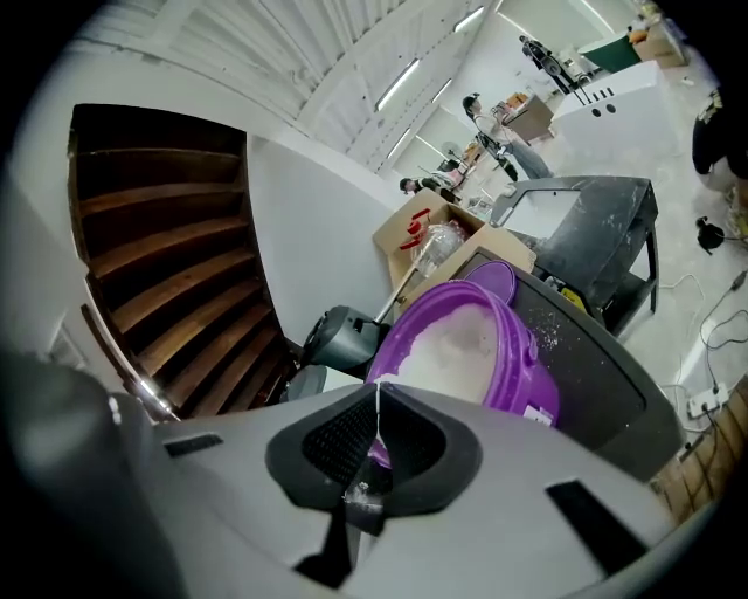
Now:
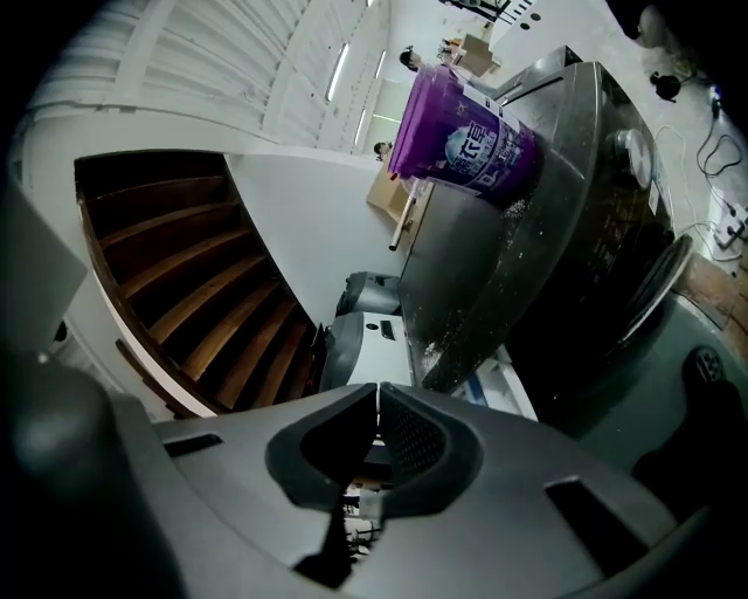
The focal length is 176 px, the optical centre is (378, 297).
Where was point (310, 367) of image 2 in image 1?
[267, 377]
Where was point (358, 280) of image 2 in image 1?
[337, 317]
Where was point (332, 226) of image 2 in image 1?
[330, 250]
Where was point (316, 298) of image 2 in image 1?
[292, 312]
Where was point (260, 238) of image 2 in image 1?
[254, 234]
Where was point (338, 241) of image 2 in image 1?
[331, 267]
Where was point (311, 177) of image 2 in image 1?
[326, 192]
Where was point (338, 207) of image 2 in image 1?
[342, 234]
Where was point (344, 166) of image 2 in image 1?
[362, 194]
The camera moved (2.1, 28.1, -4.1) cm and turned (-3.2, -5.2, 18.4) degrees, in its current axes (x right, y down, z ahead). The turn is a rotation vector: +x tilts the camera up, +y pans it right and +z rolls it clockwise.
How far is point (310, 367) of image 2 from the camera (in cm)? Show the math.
In image 1: (267, 377)
Lens distortion: too large to triangulate
Depth by eye ≈ 168.3 cm
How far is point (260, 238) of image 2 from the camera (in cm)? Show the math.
In image 1: (254, 234)
Lens distortion: too large to triangulate
Depth by eye ≈ 142.3 cm
